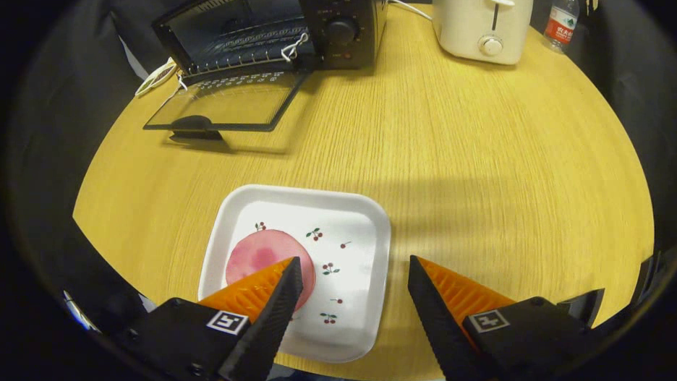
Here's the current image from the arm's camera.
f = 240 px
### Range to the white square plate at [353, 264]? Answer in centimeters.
18.1 centimeters

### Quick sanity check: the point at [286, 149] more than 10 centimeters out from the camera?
Yes

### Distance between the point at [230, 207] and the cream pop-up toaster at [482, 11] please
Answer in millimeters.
379 millimeters

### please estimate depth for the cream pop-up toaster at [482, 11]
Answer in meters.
0.161 meters

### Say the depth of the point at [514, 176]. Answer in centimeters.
17.9 centimeters

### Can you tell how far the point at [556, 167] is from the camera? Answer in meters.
0.167 meters

